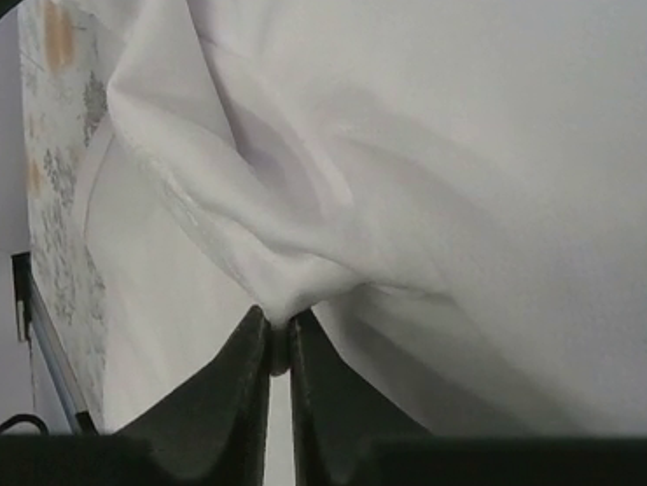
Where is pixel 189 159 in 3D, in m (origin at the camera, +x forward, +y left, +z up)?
(0.155, 0.031, 0.019)

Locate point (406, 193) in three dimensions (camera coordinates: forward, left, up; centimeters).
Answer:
(13.1, -1.6, 0.9)

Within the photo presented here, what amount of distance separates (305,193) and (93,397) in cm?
32.9

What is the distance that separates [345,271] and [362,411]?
51 millimetres

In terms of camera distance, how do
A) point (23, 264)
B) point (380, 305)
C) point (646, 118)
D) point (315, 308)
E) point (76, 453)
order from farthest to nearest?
point (23, 264) > point (315, 308) > point (380, 305) > point (646, 118) > point (76, 453)

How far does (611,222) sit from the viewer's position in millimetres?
99

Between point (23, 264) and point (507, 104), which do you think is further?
point (23, 264)

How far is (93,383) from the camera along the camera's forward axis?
1.374 feet

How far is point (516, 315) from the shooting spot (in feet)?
0.376

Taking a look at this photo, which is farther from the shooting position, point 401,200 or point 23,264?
point 23,264

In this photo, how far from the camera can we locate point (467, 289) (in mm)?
121

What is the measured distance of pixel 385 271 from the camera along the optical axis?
0.133 m

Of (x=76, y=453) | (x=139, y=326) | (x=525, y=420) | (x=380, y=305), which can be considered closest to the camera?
(x=76, y=453)

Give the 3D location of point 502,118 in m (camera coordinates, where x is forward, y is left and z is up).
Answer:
(0.113, -0.029, 0.020)

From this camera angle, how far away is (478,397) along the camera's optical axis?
126 mm

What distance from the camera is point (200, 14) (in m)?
0.191

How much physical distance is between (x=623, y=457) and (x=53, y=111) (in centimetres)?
43.8

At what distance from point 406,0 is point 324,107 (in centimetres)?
3.2

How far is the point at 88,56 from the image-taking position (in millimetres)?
328

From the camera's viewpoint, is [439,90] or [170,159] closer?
[439,90]

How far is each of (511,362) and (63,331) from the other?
1.394ft

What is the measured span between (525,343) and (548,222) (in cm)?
2.1

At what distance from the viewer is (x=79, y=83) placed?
0.352 metres
